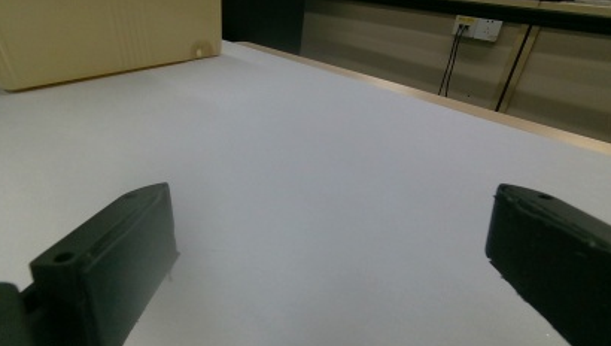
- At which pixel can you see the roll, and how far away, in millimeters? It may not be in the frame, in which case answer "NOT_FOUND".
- NOT_FOUND
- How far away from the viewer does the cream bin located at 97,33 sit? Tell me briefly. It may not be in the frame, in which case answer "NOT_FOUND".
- Its depth is about 427 mm.
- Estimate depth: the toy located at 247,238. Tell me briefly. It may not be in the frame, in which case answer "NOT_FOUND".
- NOT_FOUND
